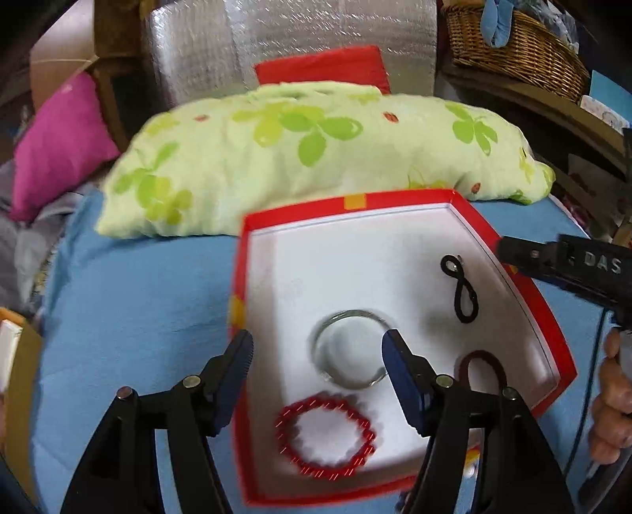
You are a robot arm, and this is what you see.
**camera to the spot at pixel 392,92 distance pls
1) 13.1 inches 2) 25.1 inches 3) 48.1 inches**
2

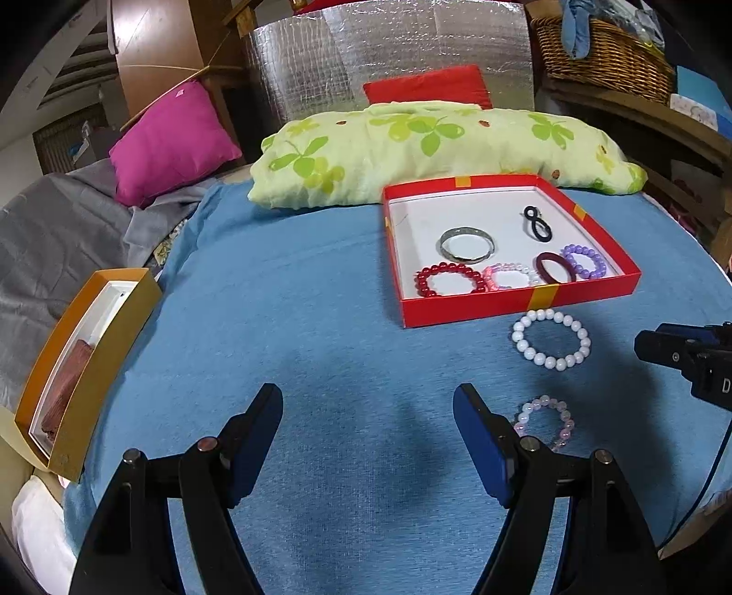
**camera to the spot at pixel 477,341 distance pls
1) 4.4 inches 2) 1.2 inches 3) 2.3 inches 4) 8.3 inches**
4

